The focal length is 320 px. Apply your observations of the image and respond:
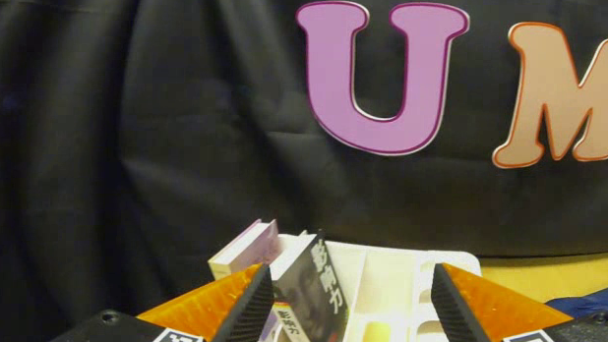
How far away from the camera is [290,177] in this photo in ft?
2.213

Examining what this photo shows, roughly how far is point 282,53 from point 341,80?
0.429 ft

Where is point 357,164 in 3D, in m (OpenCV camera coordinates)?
(0.104, -0.013, 0.605)

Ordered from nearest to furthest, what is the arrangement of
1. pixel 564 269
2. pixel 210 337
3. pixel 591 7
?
pixel 210 337 → pixel 591 7 → pixel 564 269

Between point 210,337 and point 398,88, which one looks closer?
point 210,337

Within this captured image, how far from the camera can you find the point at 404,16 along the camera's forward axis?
1.308 ft

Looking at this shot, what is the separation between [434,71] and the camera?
1.376ft

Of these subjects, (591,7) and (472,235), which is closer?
(591,7)

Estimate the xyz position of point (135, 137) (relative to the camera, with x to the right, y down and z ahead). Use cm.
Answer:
(-31.5, -5.8, 52.3)

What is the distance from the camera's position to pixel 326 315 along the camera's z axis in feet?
1.398

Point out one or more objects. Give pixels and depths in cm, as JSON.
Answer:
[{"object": "dark book", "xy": [319, 305], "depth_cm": 41.3}, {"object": "bookshelf", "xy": [396, 319], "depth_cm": 52.0}]

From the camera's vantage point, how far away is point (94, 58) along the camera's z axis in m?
0.410

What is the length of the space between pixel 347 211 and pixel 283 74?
1.147 feet

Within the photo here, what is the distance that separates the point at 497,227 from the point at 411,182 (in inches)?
8.87

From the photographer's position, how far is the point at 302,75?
56.6cm

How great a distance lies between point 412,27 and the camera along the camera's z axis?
15.78 inches

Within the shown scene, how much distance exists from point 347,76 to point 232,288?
19.00 inches

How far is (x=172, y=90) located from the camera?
1.742ft
